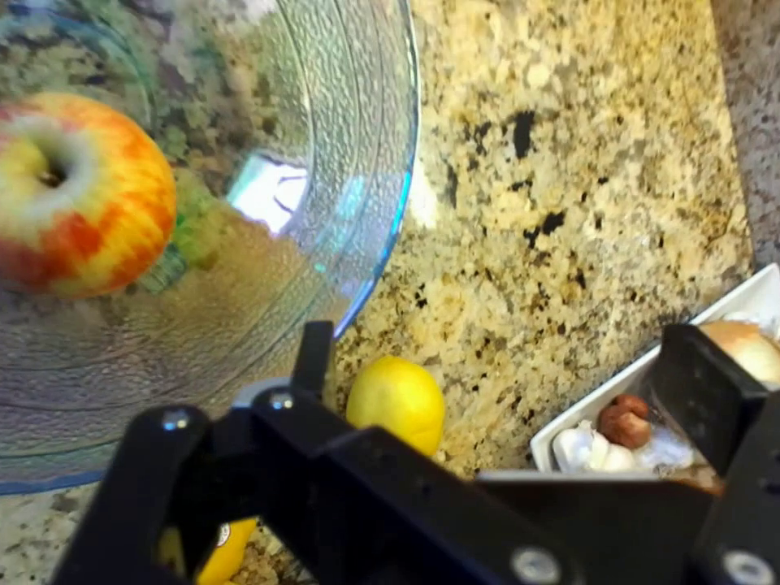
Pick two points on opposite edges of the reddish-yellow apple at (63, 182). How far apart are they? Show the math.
True span ≈ 8.0 cm
Endpoints: (63, 92), (63, 296)
Apparent span = 296 - 92 = 204 px
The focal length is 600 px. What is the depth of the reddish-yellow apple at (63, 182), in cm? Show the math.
Distance = focal length · true span / apparent span = 600 · 8.0 / 204 = 23.5 cm
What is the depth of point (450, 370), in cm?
40.7
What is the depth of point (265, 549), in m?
0.369
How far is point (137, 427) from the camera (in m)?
0.105
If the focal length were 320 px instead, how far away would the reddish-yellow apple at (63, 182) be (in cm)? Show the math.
Distance = focal length · true span / apparent span = 320 · 8.0 / 204 = 12.5 cm
